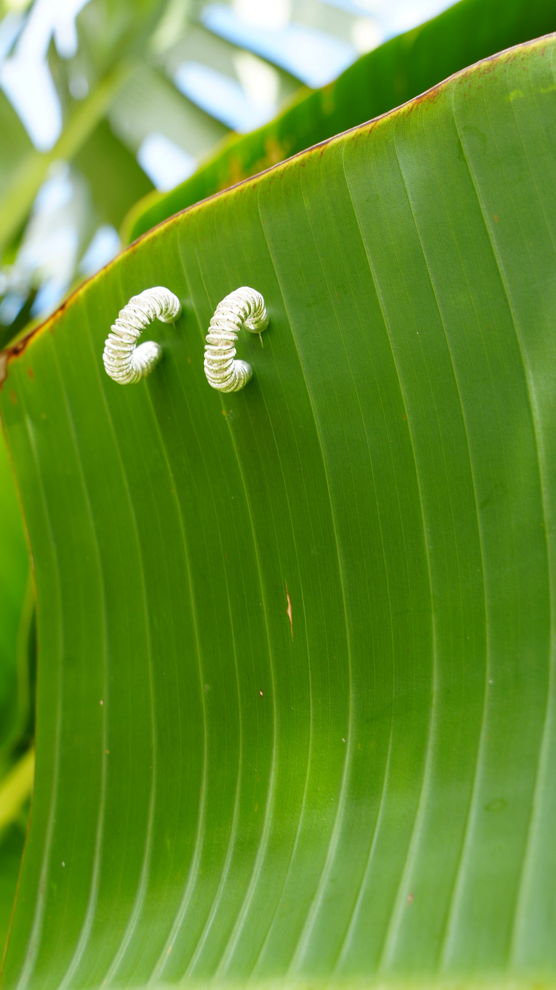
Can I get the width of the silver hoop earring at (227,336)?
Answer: The breadth of the silver hoop earring at (227,336) is about 1.1 cm.
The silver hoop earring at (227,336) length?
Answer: A ruler laid along the silver hoop earring at (227,336) would read about 2.3 cm.
